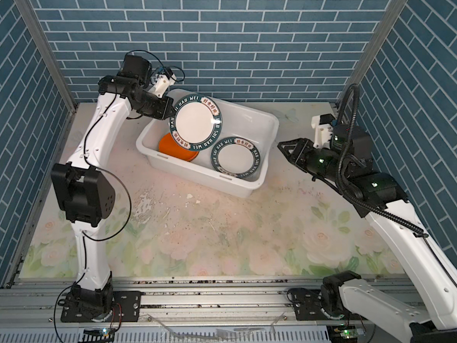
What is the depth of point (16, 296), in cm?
77.7
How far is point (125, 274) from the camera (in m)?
0.803
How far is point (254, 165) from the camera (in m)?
1.013
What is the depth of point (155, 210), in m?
0.932
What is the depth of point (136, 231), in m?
0.884
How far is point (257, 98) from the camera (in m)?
1.272
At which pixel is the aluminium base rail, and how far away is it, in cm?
(168, 303), 76.5 cm
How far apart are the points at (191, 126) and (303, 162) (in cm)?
56.8
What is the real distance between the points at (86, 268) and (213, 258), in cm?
37.6
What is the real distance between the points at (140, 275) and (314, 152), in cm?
58.9
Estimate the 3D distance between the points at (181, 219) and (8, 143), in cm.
57.3
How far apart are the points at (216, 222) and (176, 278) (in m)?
0.202
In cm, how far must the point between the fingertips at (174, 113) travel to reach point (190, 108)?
5.1
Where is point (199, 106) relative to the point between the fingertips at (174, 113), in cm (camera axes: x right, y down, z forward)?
7.6, -2.5, 3.5
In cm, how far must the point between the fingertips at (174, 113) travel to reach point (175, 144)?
9.6
